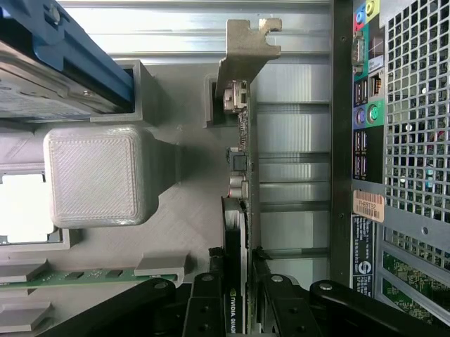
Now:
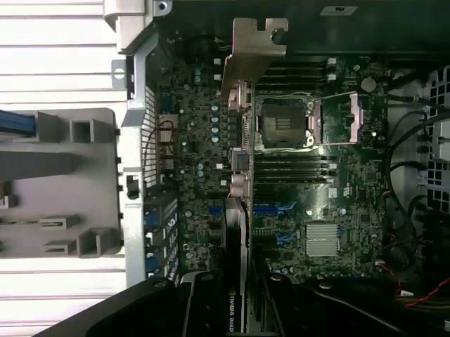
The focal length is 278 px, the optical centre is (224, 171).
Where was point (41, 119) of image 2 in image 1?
[143, 80]
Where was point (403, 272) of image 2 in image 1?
out of view
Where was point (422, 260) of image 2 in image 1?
out of view
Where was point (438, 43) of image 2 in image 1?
out of view
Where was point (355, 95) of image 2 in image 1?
out of view
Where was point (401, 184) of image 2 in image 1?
out of view
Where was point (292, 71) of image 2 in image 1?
out of view
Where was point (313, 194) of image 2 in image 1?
out of view
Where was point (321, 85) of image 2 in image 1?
out of view
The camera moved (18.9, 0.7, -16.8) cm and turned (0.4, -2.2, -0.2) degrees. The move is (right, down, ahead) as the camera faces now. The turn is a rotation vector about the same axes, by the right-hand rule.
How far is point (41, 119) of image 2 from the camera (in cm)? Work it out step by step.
Same point in image 1: (143, 80)
Lens distortion: small
Corrected for the turn = (143, 80) rotated by (-0.4, 2.2, 0.2) degrees = (155, 83)
Disparity in x = 155 − 41 = 114 px
Pixels from centre = 155 − 224 = -69 px
Depth = (focal length × move right − pixels from centre × move ahead) / disparity = (278 × 18.9 − (-69) × (-16.8)) / 114 = (5254.2 − 1159.2) / 114 = 4095 / 114 = 35.9 cm
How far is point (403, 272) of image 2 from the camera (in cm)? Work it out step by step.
Same point in image 1: out of view, so can't triangulate
Depth by eye ≈ 37.2 cm
